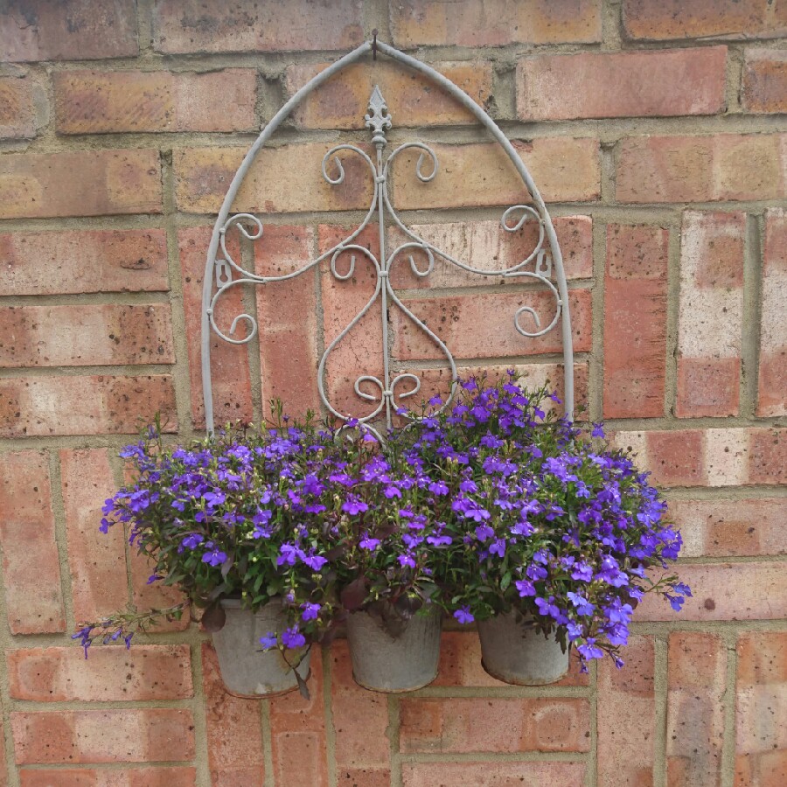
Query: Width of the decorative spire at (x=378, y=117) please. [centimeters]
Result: 2.7 cm.
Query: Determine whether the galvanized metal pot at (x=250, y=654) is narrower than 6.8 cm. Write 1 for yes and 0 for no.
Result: 0
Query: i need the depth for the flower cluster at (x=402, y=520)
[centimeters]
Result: 81.9 cm.
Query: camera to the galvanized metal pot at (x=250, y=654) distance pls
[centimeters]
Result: 87.9 cm.
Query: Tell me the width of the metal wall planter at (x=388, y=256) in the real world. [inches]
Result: 14.9 in.
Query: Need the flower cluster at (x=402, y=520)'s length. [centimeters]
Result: 53.1 cm.
